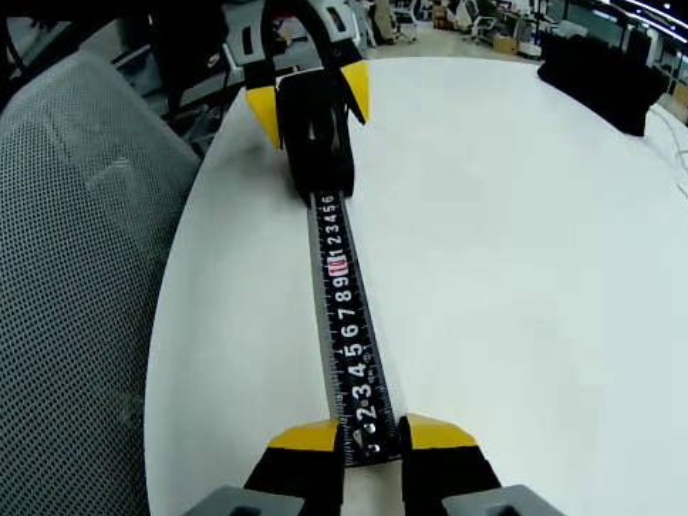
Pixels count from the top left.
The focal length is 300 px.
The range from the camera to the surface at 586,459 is 8.4 centimetres.
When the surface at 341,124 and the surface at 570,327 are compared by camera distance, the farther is the surface at 341,124.
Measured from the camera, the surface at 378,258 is 18.0 centimetres away.
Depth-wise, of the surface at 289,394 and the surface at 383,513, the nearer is the surface at 383,513.
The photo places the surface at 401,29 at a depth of 366.4 centimetres.
